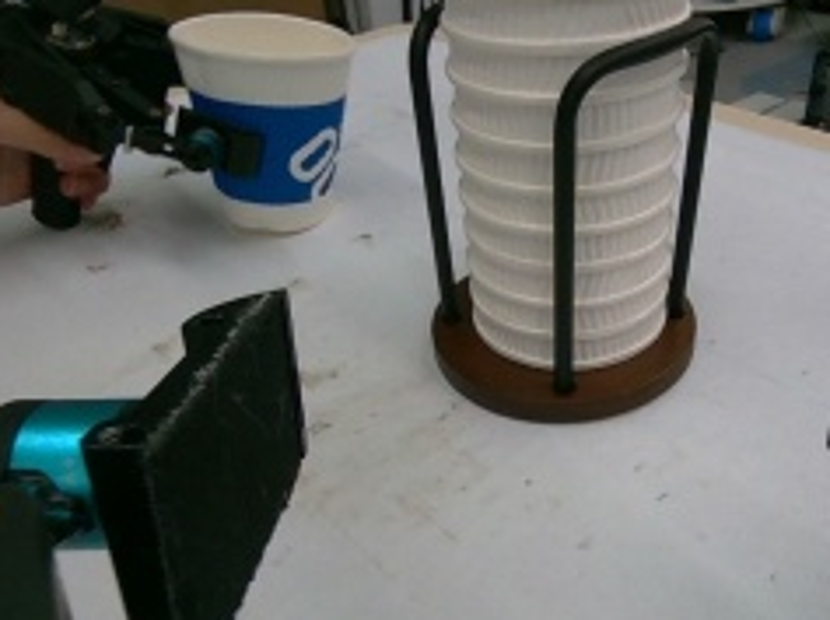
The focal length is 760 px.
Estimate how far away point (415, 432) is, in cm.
27.8
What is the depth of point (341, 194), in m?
0.438
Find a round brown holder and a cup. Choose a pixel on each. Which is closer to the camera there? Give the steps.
Round brown holder: pixel (530, 394), depth ≈ 27.6 cm
Cup: pixel (264, 61), depth ≈ 33.7 cm
Depths: 27.6 < 33.7
Closer: round brown holder
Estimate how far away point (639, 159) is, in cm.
24.0
